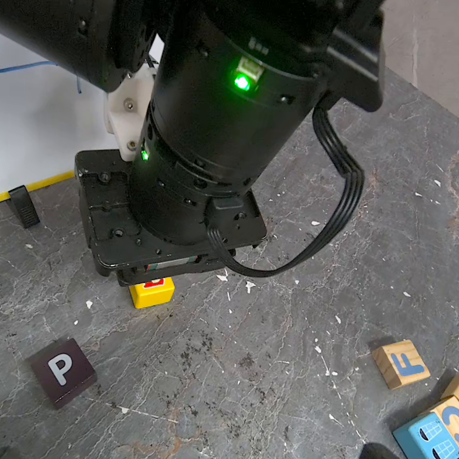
Which would survive longer if the image were gradually cropped from the right: the yellow block near 151,294 or the plain wooden block near 398,358?
[1] the yellow block
[2] the plain wooden block
1

If the yellow block near 151,294 and the plain wooden block near 398,358 swapped places, would the yellow block near 151,294 end up farther left in the picture?
[1] yes
[2] no
2

